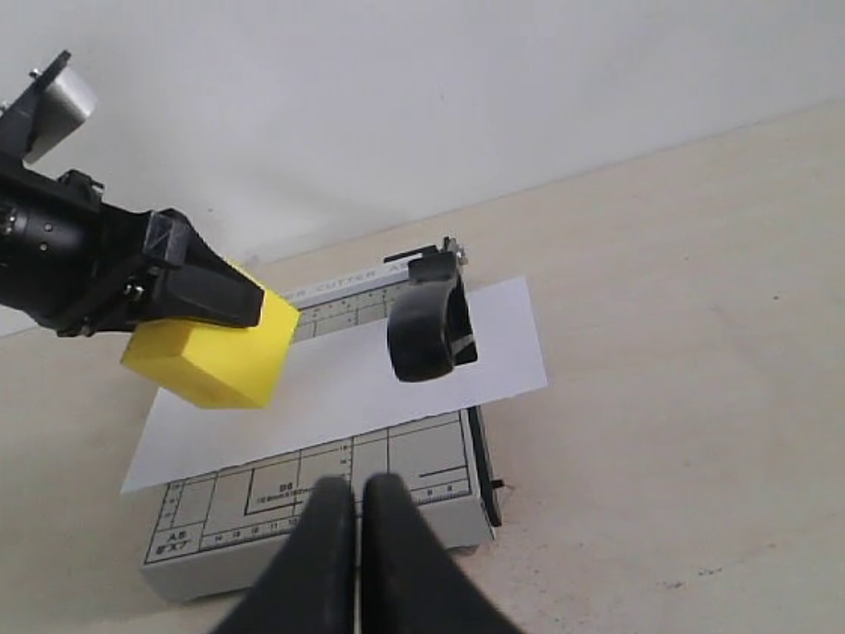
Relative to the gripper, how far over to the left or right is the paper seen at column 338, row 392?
0.4 inches left
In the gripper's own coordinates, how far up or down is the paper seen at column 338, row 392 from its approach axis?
4.6 inches down
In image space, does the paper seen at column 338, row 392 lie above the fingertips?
yes
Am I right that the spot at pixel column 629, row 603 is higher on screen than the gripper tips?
no
